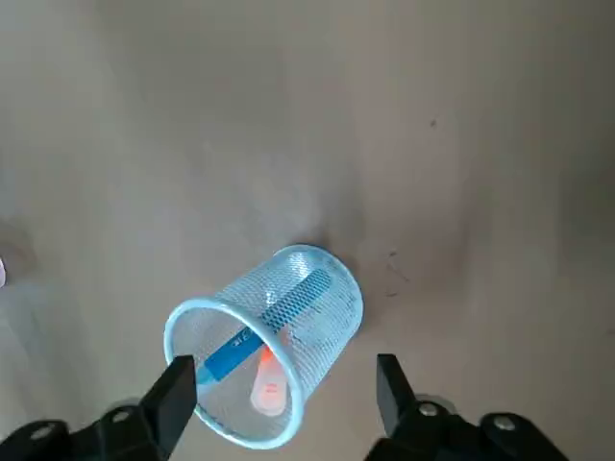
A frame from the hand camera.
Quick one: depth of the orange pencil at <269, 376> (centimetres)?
23.8 cm.

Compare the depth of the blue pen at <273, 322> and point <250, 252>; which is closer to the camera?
The blue pen at <273, 322>.

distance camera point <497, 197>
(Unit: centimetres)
20.1 cm.

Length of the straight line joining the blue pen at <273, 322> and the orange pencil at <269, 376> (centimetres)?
6.9 cm.

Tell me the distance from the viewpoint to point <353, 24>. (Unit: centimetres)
20.9 cm.

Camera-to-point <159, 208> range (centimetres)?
32.4 cm.

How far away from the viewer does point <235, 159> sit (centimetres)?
27.2 cm.

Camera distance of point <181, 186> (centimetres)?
30.6 cm.

